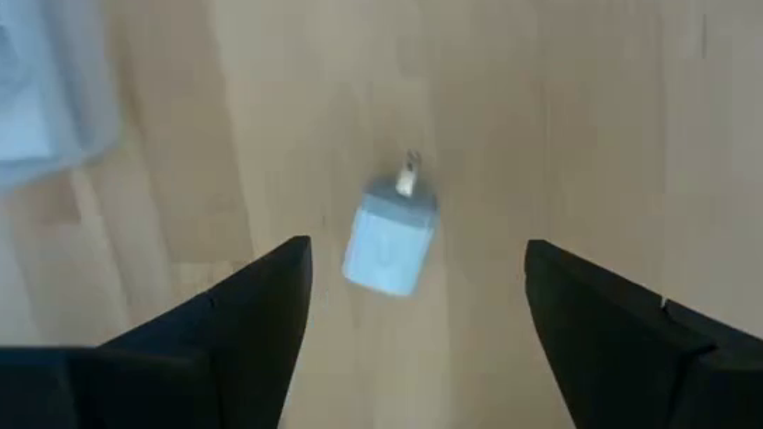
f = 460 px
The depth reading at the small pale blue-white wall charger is 18.0 cm.
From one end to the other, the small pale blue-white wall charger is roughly 6.1 cm.
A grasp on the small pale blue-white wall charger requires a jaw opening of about 3.0 cm.
